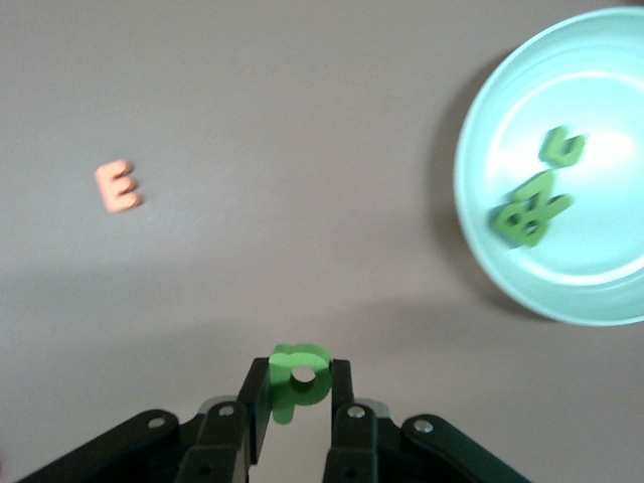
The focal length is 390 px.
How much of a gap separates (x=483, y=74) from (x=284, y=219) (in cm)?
17.0

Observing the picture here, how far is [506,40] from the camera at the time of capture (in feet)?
0.867

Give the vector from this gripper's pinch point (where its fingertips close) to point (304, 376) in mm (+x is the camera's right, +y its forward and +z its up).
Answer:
(0, 35, -5)

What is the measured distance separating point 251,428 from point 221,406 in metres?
0.013

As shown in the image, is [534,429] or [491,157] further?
[534,429]

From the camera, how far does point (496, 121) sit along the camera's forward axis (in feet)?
0.850

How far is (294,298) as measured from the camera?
28.2 cm

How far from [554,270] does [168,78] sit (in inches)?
11.82

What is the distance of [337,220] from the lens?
10.89 inches

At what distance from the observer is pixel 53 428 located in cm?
29.4

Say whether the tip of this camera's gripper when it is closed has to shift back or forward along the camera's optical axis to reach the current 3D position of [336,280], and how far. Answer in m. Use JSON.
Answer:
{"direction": "forward", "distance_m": 0.117}

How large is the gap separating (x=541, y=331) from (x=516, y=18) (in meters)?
0.220

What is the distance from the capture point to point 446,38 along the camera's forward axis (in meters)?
0.264

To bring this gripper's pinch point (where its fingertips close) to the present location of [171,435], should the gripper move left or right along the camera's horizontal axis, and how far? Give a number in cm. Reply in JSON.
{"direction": "left", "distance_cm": 3.2}

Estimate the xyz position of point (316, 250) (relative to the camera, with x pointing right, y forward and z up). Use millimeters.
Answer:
(-6, 279, -3)

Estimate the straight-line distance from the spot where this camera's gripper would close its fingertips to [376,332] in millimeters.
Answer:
129

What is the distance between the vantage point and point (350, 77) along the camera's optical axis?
0.877 feet

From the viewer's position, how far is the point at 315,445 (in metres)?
0.293

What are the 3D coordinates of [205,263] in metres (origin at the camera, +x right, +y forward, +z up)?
(-0.086, 0.280, -0.012)

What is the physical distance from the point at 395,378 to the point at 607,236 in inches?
7.08

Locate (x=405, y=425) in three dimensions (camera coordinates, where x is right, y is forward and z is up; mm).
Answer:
(23, 111, -51)

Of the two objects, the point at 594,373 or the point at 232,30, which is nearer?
the point at 232,30

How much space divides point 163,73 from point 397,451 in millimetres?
272

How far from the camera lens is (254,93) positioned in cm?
26.9
